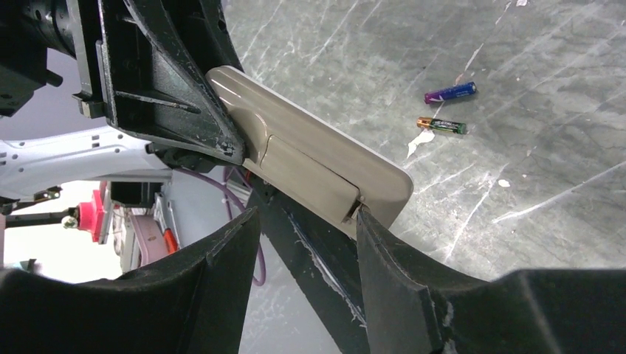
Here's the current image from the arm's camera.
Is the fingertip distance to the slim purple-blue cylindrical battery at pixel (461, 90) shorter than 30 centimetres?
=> yes
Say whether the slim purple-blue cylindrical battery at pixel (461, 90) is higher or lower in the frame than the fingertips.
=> higher
